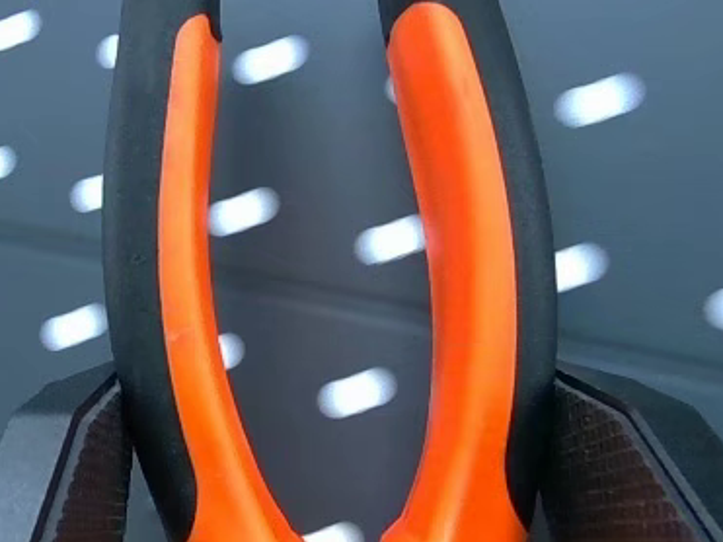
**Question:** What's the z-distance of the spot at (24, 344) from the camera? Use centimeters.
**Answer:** Approx. 12.8 centimeters.

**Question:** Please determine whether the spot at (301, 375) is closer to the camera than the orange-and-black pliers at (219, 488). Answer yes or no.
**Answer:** No.

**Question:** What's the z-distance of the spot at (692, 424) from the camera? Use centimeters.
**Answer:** Approx. 7.8 centimeters.

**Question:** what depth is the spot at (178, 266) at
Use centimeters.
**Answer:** Approx. 8.3 centimeters.

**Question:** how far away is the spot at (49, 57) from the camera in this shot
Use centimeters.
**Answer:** Approx. 13.6 centimeters.

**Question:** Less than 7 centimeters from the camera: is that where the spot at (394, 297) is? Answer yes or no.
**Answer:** No.

